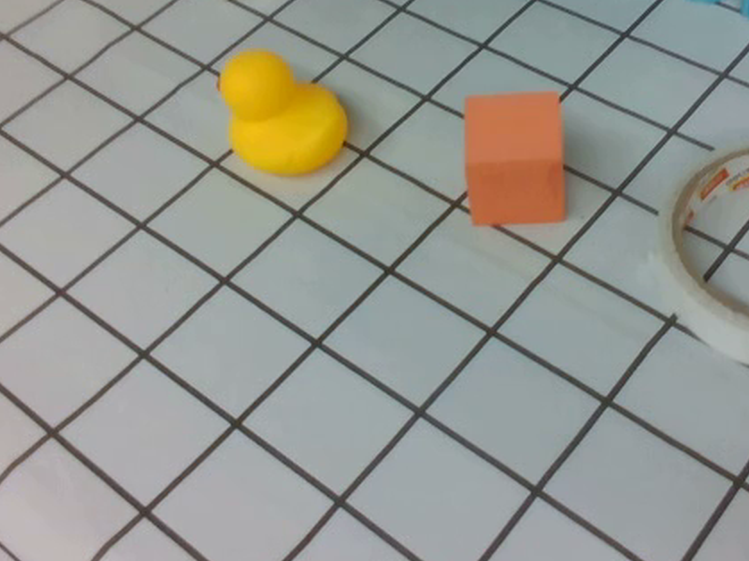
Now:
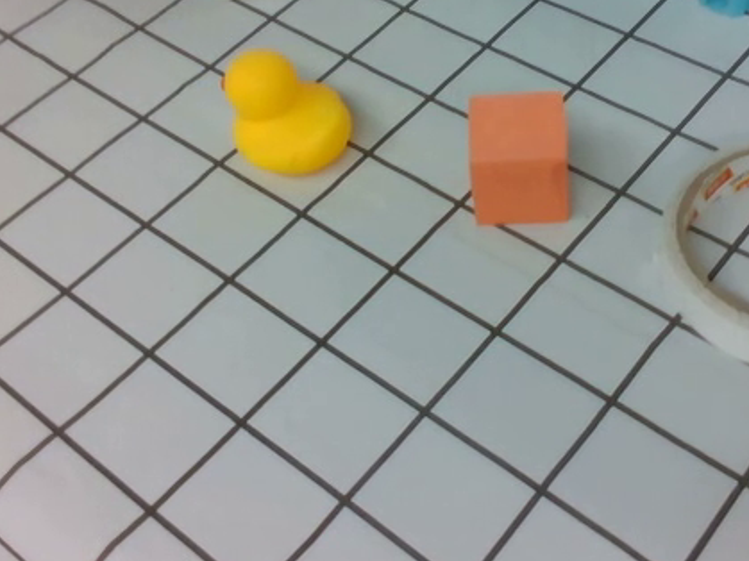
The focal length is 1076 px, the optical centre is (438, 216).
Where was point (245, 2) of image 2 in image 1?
[241, 2]
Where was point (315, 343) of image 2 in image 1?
[310, 344]
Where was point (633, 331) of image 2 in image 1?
[629, 331]
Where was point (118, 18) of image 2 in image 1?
[115, 19]
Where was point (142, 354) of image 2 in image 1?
[137, 355]
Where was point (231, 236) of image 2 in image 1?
[226, 237]
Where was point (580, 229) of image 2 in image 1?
[575, 230]
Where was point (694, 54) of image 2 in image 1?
[691, 54]
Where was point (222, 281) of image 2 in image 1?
[217, 282]
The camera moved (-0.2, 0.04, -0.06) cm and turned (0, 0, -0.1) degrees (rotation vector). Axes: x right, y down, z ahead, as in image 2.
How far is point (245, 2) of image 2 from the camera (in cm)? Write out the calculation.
Same point in image 1: (241, 2)
Lens distortion: small
With the camera's turn undone = (241, 2) rotated by (0, 0, 0.1) degrees = (241, 2)
Parallax in x = 241 - 245 = -4 px, too small to triangulate
Estimated depth ≈ 52.2 cm
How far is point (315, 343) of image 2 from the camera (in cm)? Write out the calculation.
Same point in image 1: (310, 344)
Lens distortion: small
With the camera's turn undone = (310, 344) rotated by (0, 0, 0.1) degrees = (310, 344)
Parallax in x = 310 - 315 = -5 px, too small to triangulate
Estimated depth ≈ 38.5 cm
